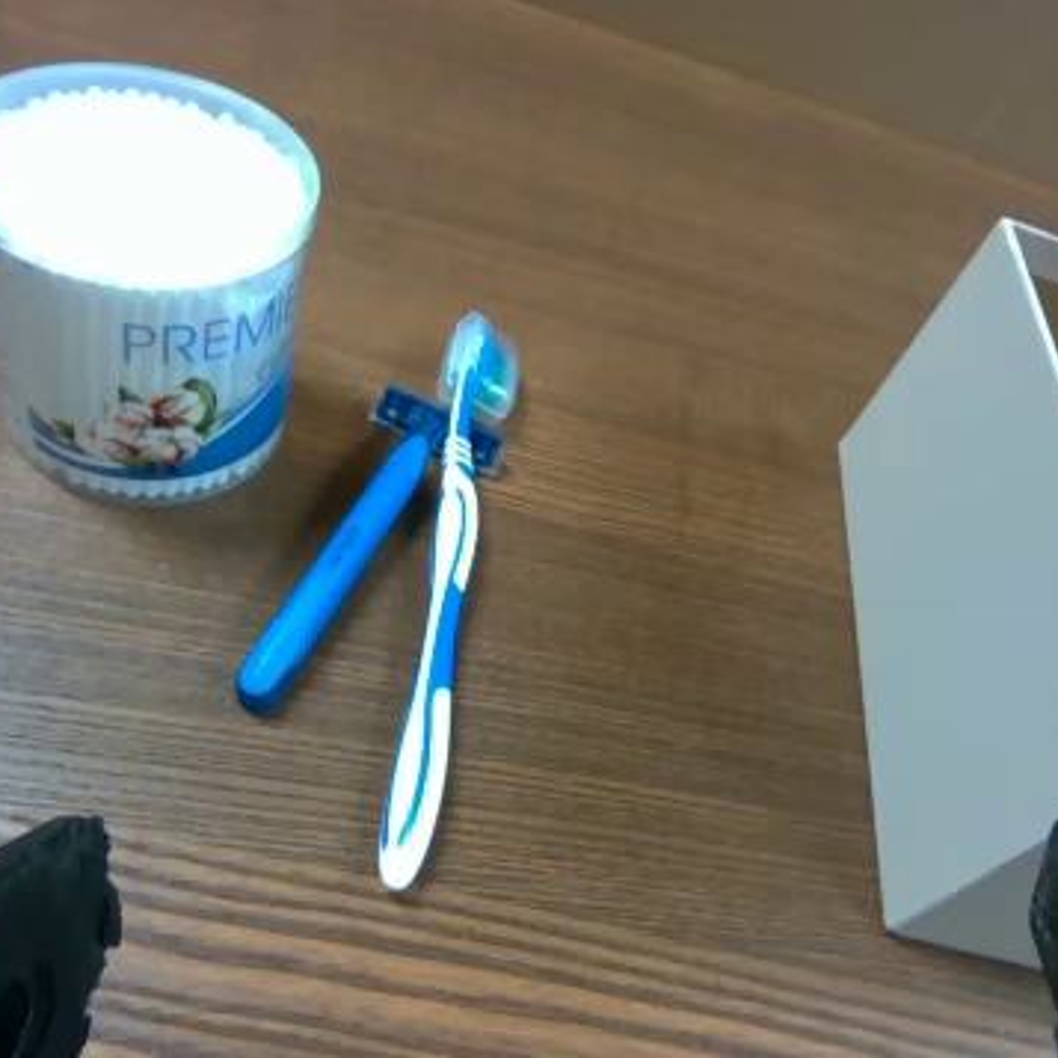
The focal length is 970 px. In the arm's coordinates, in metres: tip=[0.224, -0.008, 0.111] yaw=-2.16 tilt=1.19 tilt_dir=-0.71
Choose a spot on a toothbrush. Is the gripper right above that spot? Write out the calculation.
Toothbrush: at (437, 632)
Going straight down, the gripper lands: below the image
Offset right in the image ≈ -0.002 m
Offset up in the image ≈ 0.104 m
Image right, in the arm's axes = (cos(yaw), sin(yaw)) = (cos(-2.16), sin(-2.16)) = (-0.556, -0.831)
Image up, in the arm's axes = (-sin(yaw), cos(yaw)) = (0.831, -0.556)
Move = offset right · image right + offset up · image up = -0.002 · (-0.556, -0.831) + 0.104 · (0.831, -0.556) = (0.088, -0.056) m
Goal = tip + move = (0.224, -0.008) + (0.088, -0.056) = (0.312, -0.064) m
Length of the move = √(0.088² + (-0.056)²) = 0.104 m
Lined up (within 0.02 m)? 0.104 ≥ 0.02, so no
